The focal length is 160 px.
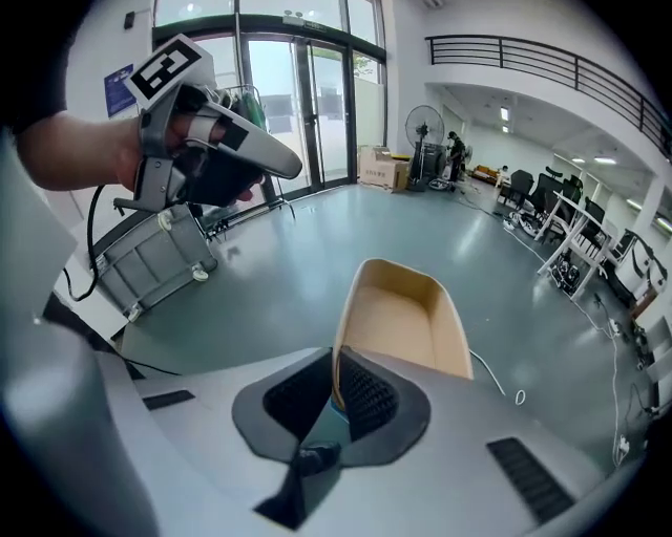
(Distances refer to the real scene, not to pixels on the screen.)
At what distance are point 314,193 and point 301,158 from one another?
571 millimetres

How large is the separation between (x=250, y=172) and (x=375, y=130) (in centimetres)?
352.5

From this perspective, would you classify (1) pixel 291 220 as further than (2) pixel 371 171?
No

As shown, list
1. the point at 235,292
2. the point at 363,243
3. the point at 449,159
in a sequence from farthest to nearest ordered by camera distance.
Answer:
the point at 449,159 > the point at 363,243 > the point at 235,292

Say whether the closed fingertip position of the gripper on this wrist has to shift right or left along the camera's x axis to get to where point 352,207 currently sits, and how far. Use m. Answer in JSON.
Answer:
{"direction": "right", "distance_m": 0.196}

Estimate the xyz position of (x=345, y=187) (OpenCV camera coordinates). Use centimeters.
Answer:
(15.1, -147.6, 261.1)

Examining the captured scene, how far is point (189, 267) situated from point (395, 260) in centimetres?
169.7

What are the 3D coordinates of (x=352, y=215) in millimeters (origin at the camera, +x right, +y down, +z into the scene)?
(169, -628, 1744)

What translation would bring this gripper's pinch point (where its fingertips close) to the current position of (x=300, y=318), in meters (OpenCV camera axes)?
(-0.196, 0.213, 0.740)

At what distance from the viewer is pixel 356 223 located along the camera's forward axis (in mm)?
1594

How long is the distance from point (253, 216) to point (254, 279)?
4.216 ft

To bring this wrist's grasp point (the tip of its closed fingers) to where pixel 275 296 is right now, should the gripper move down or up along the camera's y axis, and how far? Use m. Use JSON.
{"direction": "down", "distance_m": 0.112}

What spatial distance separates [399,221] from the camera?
1.594m

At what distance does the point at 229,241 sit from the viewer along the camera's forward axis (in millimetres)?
1541

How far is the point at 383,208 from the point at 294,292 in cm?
153.6

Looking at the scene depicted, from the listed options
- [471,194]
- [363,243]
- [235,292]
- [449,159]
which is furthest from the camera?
[449,159]

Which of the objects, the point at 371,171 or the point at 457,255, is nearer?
the point at 457,255

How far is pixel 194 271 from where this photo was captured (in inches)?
41.20

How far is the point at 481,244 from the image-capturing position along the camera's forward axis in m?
1.240

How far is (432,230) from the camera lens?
1443mm

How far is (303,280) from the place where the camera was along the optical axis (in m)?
1.053

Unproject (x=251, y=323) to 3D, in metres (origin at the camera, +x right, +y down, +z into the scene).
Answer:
(-0.498, 0.308, 0.829)

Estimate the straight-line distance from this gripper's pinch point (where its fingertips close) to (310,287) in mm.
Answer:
913

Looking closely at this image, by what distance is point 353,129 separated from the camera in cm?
214.0

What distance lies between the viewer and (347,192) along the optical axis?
94.16 inches

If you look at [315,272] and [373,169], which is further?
[373,169]

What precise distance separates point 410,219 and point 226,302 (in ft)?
6.140
